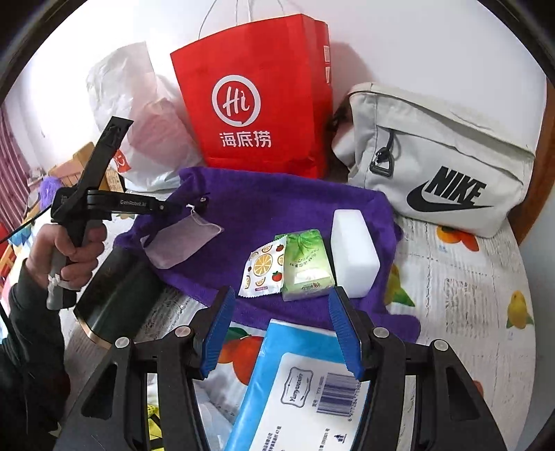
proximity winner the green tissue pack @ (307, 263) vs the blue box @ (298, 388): blue box
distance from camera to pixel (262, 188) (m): 0.335
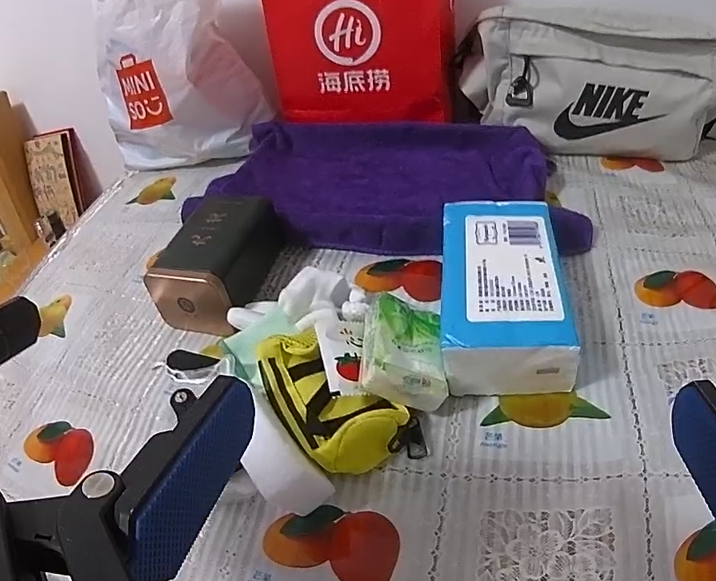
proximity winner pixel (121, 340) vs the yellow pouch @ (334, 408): yellow pouch @ (334, 408)
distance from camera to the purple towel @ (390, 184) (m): 0.545
